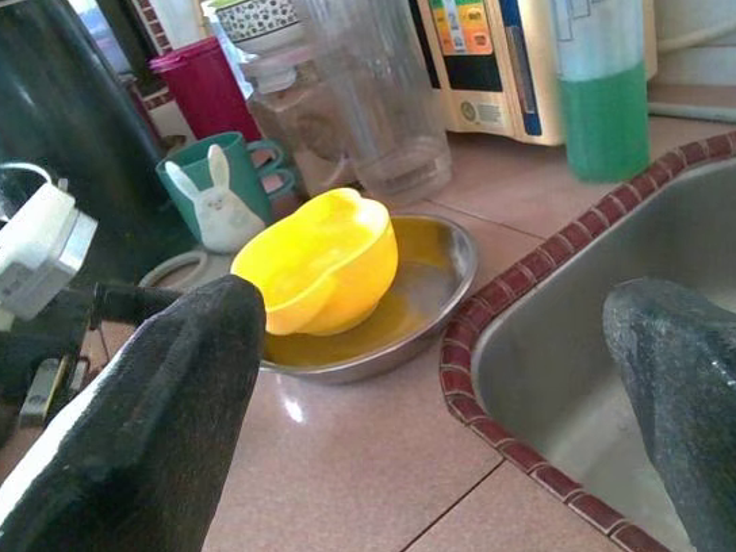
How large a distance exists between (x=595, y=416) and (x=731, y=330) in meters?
0.36

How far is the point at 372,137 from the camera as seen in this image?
1.538 ft

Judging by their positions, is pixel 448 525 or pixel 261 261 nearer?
pixel 448 525

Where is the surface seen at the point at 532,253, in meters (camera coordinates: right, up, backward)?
(0.111, 0.015, -0.364)

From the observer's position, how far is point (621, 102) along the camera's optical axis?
36.8cm

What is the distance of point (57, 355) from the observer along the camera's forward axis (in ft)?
0.84

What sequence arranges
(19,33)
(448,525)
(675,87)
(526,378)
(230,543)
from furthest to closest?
(675,87) > (19,33) > (526,378) > (230,543) > (448,525)

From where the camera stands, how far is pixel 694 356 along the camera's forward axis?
0.07 m

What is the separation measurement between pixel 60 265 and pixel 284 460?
0.14 metres

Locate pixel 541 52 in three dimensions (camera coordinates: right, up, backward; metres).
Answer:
(0.129, 0.166, -0.394)

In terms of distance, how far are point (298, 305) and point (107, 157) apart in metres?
0.30

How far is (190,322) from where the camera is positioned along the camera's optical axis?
0.08 meters

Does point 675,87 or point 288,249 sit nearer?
point 288,249

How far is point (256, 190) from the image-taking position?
50.1cm

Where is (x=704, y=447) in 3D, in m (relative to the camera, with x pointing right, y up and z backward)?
(0.045, -0.023, -0.071)

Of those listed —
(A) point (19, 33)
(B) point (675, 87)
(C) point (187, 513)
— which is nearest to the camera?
(C) point (187, 513)

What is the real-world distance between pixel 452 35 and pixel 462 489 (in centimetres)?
37.5

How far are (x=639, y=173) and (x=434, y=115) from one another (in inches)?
6.68

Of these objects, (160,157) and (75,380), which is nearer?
(75,380)

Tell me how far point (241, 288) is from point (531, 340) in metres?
0.30

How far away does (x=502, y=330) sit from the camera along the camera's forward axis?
1.119 ft

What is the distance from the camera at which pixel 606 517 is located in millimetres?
207

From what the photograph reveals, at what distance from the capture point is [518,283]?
35.1cm
